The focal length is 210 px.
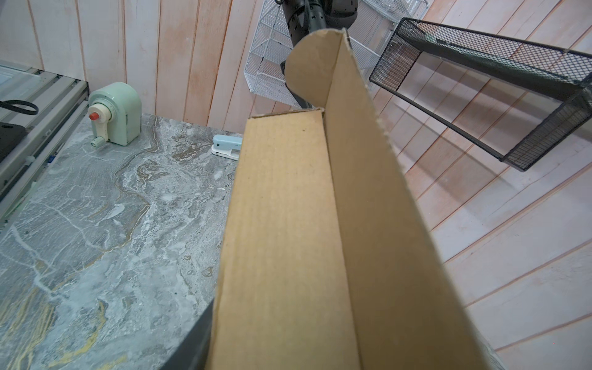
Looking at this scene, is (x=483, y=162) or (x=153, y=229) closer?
(x=153, y=229)

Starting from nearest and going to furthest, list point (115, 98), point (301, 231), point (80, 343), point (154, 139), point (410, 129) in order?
point (301, 231) → point (80, 343) → point (115, 98) → point (154, 139) → point (410, 129)

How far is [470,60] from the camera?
0.382 m

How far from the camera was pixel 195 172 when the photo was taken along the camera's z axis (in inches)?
16.21

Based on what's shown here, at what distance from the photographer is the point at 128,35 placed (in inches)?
18.17

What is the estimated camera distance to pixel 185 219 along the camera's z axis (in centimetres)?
32.5

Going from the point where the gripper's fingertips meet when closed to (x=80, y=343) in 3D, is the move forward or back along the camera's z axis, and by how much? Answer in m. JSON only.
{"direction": "forward", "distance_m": 0.094}

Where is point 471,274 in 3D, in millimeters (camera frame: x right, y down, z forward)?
(403, 184, 442)

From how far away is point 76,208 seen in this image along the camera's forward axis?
0.900 feet

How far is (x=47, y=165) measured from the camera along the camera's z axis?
30.3 centimetres

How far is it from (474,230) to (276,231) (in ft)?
1.850

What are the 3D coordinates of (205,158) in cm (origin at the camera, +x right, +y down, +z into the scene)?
(-17.2, -5.0, 45.7)

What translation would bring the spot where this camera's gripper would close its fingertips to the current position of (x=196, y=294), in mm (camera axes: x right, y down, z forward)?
(-109, 78, 160)

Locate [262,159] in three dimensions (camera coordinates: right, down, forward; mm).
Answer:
(-11, -10, 102)

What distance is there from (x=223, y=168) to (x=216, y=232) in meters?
0.164

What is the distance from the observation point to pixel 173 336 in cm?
21.8

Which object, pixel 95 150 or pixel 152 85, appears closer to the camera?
pixel 95 150

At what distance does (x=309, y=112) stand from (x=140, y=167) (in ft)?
1.193

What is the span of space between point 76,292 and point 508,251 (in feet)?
2.226

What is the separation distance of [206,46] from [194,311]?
53.7cm

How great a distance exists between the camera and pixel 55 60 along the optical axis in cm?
45.2

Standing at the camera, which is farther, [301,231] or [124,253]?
[124,253]

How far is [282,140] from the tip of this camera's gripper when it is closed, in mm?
73

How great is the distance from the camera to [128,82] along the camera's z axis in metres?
0.513

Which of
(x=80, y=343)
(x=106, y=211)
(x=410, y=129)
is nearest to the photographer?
(x=80, y=343)

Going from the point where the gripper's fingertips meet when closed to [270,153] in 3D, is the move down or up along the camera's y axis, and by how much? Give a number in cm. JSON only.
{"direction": "up", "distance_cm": 6.4}

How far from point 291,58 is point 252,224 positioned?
90 millimetres
